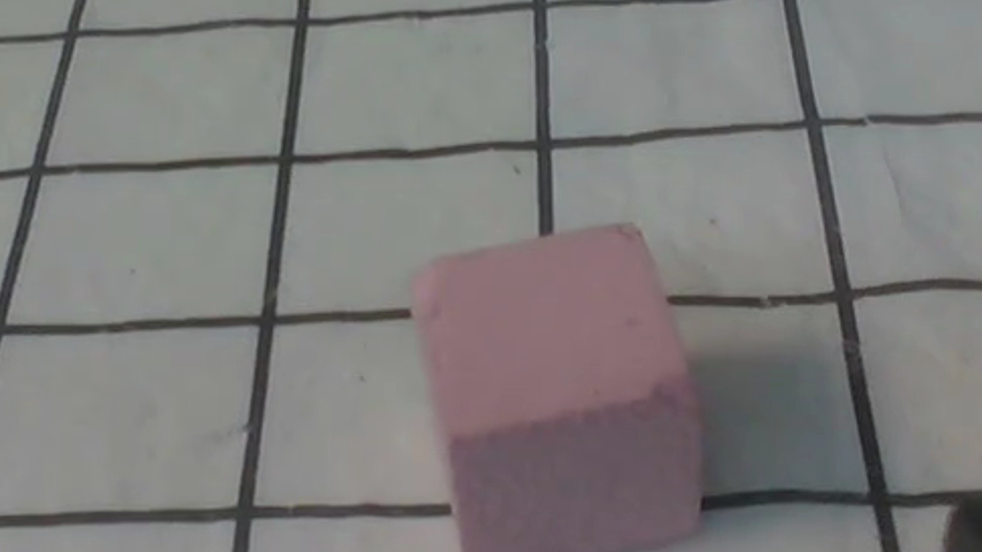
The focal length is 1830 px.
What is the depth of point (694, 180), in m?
0.323
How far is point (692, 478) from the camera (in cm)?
25.9
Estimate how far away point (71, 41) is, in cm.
37.6
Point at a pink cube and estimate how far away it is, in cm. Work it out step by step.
Pixel: (546, 324)
Edges: (439, 424), (687, 373)
Size in pixels = sqrt((687 - 439)^2 + (424 - 373)^2) = 253 px
True size: about 3.4 cm
Distance from the camera = focal length * true size / size in pixels = 1830 * 3.4 / 253 = 24.6 cm
